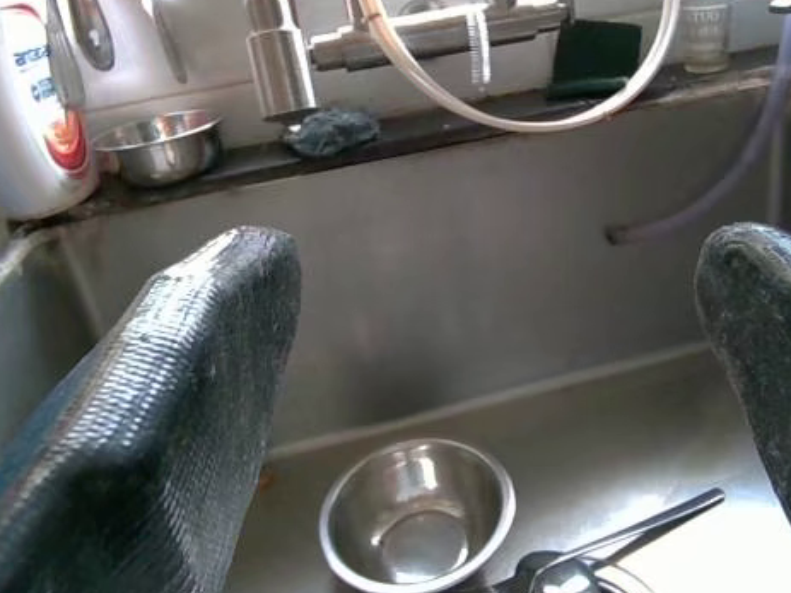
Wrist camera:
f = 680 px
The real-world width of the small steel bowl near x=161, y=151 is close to 0.064 metres.
